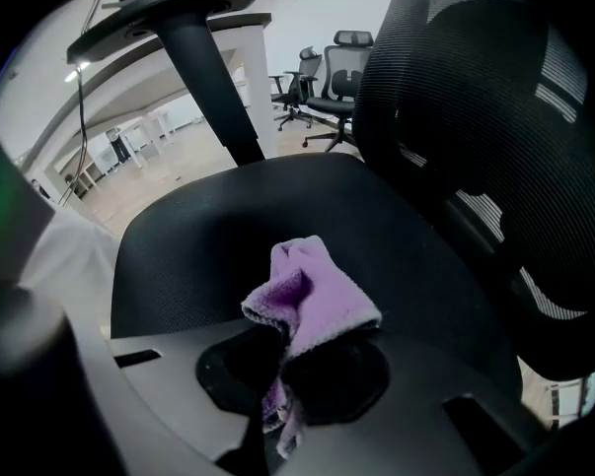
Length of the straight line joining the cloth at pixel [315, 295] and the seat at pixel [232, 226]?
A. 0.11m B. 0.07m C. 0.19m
A. 0.11m
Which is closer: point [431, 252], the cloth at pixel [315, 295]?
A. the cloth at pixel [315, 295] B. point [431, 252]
A. the cloth at pixel [315, 295]
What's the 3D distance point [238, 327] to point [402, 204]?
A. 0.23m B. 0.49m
A. 0.23m
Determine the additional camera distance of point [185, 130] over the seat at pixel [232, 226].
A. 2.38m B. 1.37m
A. 2.38m
